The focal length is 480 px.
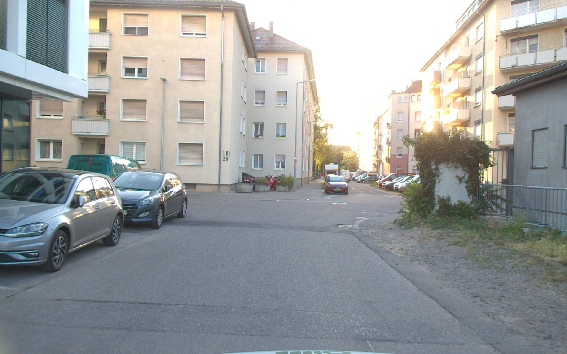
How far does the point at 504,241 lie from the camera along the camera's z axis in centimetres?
1001

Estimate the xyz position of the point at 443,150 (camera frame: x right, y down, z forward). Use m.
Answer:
(4.64, -0.68, 14.24)

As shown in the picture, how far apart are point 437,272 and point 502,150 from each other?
8.21m

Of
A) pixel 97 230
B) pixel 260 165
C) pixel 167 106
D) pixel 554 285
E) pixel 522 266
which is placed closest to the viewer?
pixel 554 285

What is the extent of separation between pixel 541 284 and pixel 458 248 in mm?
3272

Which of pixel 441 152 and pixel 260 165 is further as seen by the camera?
pixel 260 165

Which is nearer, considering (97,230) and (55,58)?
(97,230)

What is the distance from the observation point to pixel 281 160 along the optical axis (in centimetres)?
4908

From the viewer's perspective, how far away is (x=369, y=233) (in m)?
13.7

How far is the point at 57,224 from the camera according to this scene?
23.6ft

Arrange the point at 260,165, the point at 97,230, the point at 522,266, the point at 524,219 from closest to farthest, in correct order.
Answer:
the point at 522,266
the point at 97,230
the point at 524,219
the point at 260,165

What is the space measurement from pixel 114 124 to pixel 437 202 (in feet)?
80.5

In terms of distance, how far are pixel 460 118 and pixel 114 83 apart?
30453 mm

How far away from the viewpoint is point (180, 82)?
106 ft

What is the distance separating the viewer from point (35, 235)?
6.56 m

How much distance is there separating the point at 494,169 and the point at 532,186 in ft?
11.4

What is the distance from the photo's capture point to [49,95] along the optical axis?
42.6ft

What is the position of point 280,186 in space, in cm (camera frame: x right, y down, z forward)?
(-62, 92, 3722)

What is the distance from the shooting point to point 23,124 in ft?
165

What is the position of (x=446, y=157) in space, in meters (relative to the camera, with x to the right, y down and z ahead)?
(4.73, -0.47, 14.22)

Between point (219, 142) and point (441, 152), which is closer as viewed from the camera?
point (441, 152)

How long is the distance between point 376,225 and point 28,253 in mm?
10500

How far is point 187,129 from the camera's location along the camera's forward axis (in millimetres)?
32312
